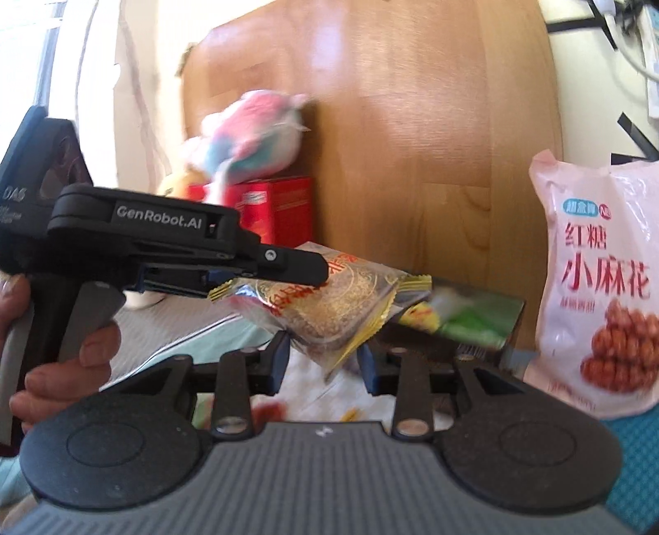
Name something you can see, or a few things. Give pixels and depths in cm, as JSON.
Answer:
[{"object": "dark green-and-yellow bag", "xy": [465, 321], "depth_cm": 24.3}, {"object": "wooden headboard", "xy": [411, 123], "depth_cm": 34.5}]

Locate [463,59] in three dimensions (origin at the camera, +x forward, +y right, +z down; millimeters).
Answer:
(277, 169, -245)

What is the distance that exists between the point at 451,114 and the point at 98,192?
1.170 ft

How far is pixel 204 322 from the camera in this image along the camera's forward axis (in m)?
0.413

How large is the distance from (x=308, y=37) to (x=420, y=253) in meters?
0.377

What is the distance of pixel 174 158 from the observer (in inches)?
27.65

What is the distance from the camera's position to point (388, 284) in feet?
0.484

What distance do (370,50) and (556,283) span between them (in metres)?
0.364

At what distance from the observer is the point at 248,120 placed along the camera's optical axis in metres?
0.360

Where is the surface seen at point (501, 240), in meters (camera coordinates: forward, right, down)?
(0.329, 0.219, -0.030)

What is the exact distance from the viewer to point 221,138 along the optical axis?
1.195 feet

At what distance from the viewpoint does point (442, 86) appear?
0.304 meters

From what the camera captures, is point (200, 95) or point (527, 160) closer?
point (527, 160)

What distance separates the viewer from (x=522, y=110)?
0.256 metres

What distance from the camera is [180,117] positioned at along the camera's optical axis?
641 mm

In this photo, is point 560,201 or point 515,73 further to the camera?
point 515,73

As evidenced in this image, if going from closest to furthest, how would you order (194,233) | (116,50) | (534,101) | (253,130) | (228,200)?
(194,233) < (534,101) < (253,130) < (228,200) < (116,50)

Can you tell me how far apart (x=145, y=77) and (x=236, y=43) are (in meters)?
0.383
